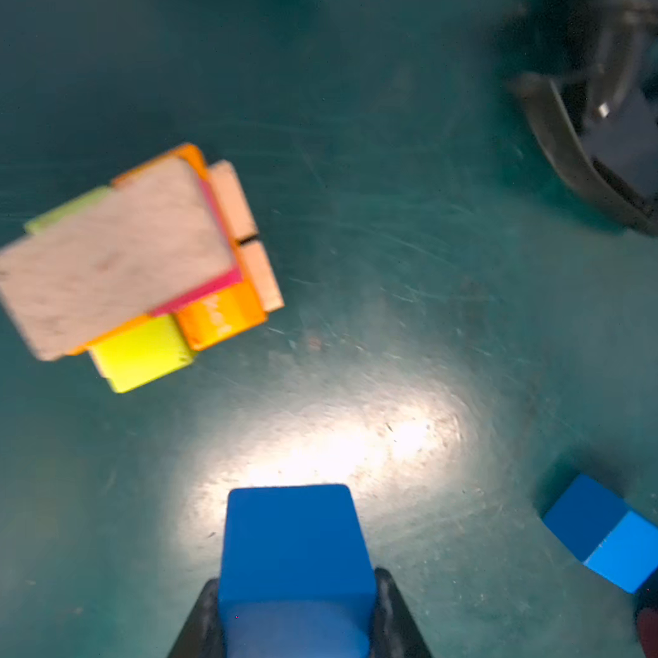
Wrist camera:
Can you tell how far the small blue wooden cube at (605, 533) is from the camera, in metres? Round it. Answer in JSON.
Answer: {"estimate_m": 0.18}
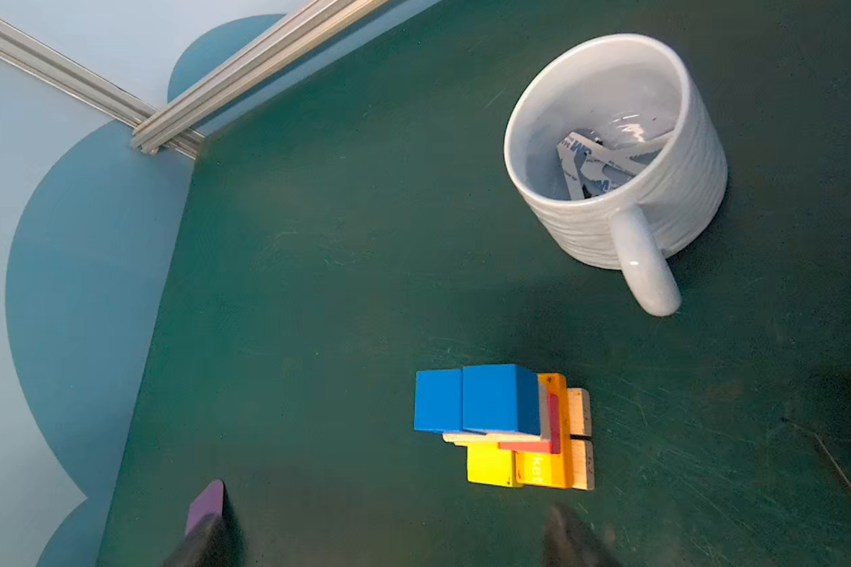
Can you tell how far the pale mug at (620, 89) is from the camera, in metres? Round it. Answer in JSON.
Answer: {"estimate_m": 0.26}
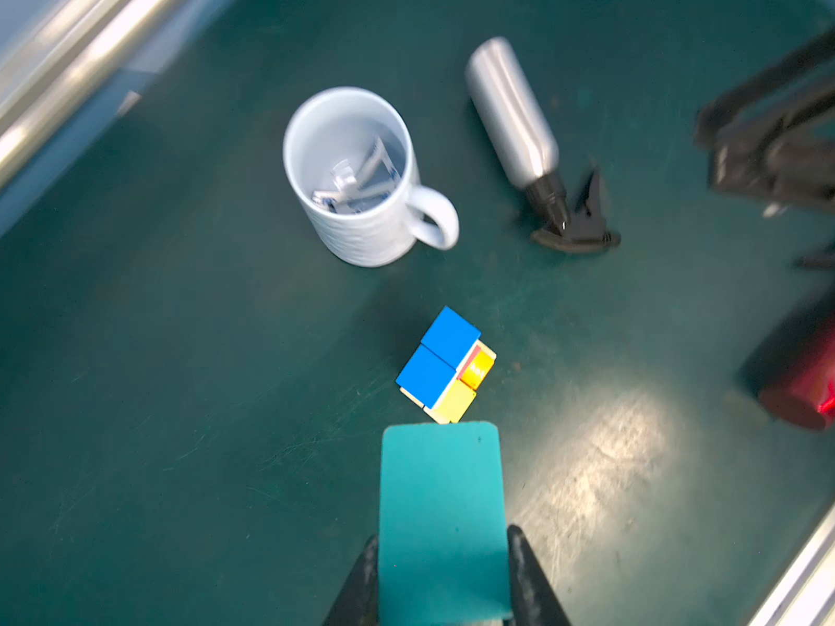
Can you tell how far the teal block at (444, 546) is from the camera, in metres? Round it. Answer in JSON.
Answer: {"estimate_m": 0.08}
